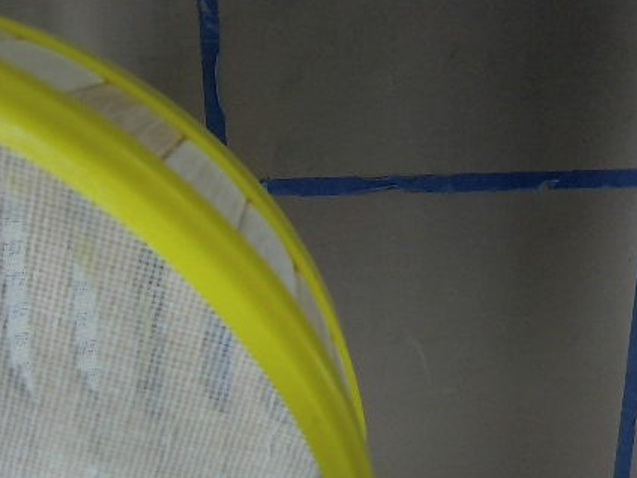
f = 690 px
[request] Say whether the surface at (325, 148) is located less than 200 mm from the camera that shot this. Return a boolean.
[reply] false
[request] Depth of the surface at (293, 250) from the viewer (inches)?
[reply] 6.2 in
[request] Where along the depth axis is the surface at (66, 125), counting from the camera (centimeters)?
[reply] 7.2 cm
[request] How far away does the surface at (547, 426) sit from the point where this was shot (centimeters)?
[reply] 41.4 cm
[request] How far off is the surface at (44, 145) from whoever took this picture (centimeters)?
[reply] 7.1 cm
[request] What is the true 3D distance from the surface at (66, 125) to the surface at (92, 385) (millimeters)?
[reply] 98 mm
